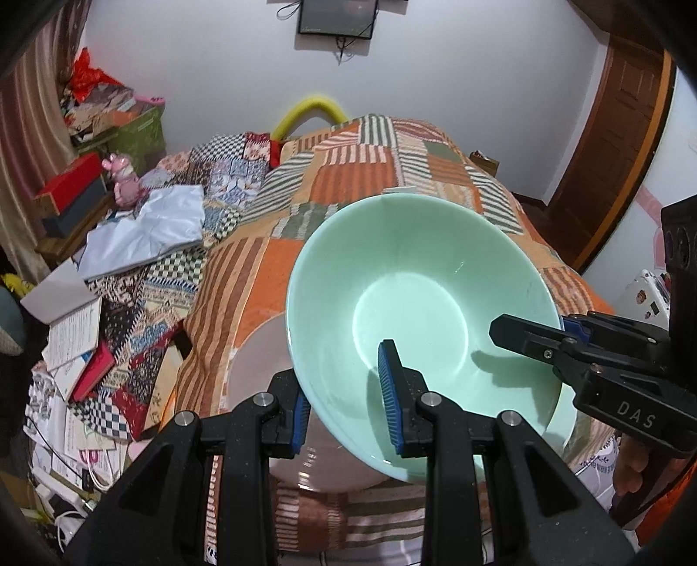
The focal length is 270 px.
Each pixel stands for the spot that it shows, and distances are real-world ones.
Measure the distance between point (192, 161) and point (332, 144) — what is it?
58.5 centimetres

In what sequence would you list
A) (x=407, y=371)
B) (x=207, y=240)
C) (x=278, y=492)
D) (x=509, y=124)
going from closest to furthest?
(x=407, y=371), (x=278, y=492), (x=207, y=240), (x=509, y=124)

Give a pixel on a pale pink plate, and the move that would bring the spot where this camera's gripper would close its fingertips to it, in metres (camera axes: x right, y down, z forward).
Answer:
(257, 370), offset (-0.068, 0.031, 0.052)

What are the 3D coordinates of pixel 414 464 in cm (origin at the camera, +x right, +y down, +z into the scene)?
(2.3, 6.6, 7.7)

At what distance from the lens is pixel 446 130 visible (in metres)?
1.509

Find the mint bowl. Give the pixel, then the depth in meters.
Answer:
[417, 304], 0.157 meters

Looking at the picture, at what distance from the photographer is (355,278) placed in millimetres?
144

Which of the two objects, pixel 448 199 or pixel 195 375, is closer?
pixel 195 375

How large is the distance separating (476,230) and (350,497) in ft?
0.703

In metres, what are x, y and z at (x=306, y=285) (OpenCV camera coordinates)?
(-0.017, 0.002, 0.108)

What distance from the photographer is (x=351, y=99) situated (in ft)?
4.343

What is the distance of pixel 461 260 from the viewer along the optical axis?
159 mm

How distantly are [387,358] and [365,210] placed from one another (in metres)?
0.075

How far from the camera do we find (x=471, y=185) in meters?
0.590

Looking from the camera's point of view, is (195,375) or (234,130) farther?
(234,130)

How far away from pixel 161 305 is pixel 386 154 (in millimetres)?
632

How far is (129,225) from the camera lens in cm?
55.9

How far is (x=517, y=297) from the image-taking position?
0.141 m

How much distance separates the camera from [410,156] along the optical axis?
626 mm
